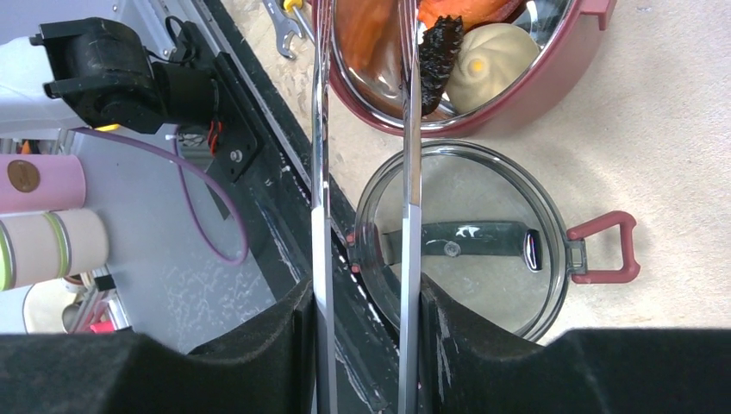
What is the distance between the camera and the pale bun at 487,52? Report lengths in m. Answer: About 0.215 m
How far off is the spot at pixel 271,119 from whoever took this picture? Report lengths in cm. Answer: About 39.3 cm
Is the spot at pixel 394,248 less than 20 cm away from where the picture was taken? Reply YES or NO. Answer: NO
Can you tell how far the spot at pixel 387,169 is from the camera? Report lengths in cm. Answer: About 25.3 cm
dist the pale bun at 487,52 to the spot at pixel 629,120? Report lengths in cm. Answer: About 9.0 cm
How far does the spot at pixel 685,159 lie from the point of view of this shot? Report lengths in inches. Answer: About 7.8 in
